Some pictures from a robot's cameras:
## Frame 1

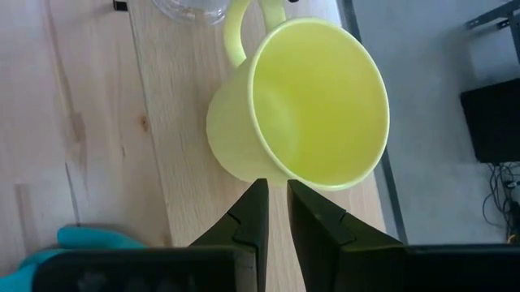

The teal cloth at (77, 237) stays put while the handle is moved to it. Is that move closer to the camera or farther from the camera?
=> Farther
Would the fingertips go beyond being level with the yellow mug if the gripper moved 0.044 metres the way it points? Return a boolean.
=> False
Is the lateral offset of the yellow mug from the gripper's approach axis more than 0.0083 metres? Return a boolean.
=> True
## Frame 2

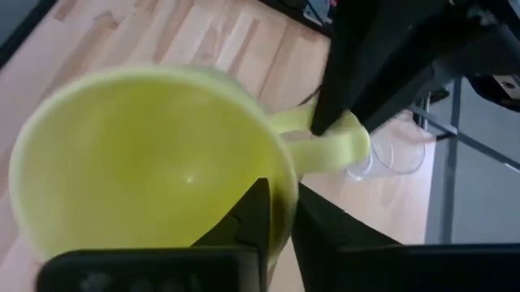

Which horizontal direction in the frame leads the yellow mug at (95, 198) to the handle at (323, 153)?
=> Right
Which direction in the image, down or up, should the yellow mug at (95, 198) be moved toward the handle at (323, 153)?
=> Up
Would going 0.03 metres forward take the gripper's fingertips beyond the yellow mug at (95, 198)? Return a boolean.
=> True
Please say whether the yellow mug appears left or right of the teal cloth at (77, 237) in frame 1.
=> Right
